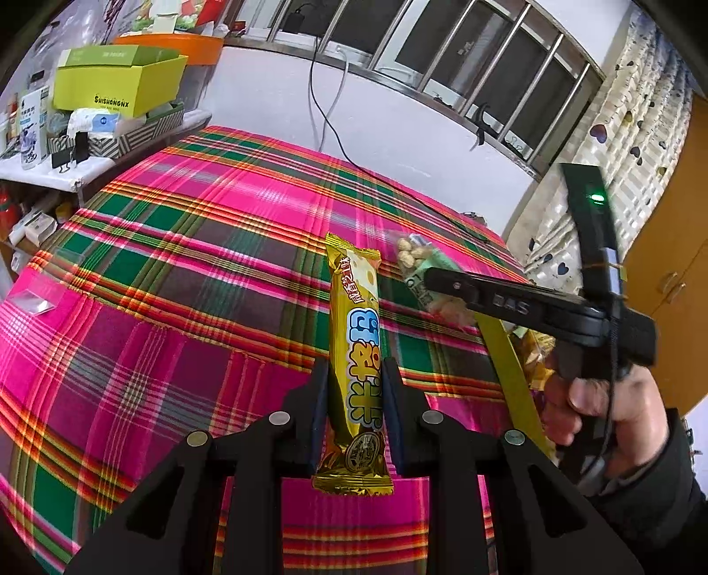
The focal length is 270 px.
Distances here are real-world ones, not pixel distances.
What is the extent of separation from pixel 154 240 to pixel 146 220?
38 mm

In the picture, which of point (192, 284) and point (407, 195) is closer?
point (192, 284)

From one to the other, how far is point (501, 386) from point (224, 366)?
271 millimetres

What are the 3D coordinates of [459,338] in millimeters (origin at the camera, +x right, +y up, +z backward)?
(118, -45, -280)

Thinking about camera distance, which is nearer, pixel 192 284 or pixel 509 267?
pixel 192 284

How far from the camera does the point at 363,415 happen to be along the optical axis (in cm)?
10.1

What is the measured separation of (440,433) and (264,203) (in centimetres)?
31.0

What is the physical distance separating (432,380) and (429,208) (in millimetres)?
414

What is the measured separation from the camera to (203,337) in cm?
16.9

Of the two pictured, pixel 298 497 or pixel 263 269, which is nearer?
pixel 298 497

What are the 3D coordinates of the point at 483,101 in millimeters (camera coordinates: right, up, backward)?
(398, 590, -592)

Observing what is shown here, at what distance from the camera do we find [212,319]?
18.1 centimetres

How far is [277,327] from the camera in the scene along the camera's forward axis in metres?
0.201

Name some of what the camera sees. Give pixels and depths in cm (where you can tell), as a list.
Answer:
- yellow snack bar (356, 354): 11.4 cm
- plaid cloth (176, 274): 19.0 cm
- barred window (465, 66)

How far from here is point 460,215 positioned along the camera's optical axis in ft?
2.003

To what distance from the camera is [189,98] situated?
1.499ft

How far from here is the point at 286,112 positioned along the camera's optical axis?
58.3 cm

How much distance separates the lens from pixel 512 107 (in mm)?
578
